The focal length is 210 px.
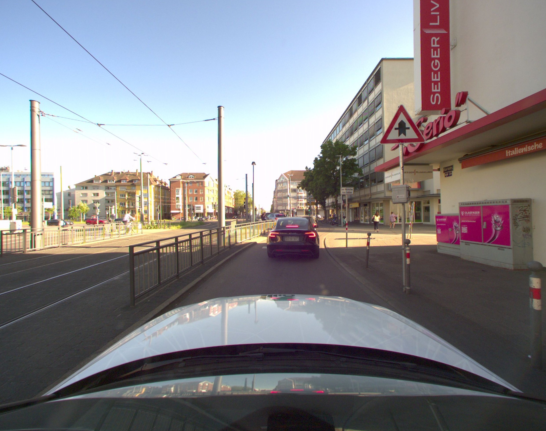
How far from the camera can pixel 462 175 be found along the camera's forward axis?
6972 millimetres

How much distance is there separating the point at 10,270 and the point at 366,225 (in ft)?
87.2

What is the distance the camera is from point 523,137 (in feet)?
16.5

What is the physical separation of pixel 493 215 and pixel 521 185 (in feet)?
3.02

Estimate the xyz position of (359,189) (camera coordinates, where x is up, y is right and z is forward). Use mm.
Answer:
(3974, 13336, 32662)

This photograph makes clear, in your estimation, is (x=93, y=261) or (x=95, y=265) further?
(x=93, y=261)

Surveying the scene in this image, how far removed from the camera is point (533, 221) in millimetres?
5089

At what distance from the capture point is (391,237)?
12697 millimetres

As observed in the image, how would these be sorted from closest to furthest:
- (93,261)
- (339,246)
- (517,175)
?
1. (517,175)
2. (93,261)
3. (339,246)

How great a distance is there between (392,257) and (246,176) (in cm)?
2140

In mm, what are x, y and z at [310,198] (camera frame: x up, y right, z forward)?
(3760, 8588, 48910)

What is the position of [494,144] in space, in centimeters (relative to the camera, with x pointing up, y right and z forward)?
(196, 615, 584)

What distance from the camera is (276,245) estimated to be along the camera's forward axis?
7001 mm

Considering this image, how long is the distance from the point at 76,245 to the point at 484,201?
1632 centimetres

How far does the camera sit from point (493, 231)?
554cm

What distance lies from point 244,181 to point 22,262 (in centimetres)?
2247

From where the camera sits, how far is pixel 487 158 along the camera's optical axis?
18.9 ft

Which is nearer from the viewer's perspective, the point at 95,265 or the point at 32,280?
the point at 32,280

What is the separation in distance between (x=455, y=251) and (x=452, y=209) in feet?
4.89

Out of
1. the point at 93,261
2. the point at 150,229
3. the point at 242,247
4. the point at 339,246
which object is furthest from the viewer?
the point at 150,229

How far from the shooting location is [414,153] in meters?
6.87

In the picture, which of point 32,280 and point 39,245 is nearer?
point 32,280

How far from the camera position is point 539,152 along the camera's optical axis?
4933mm
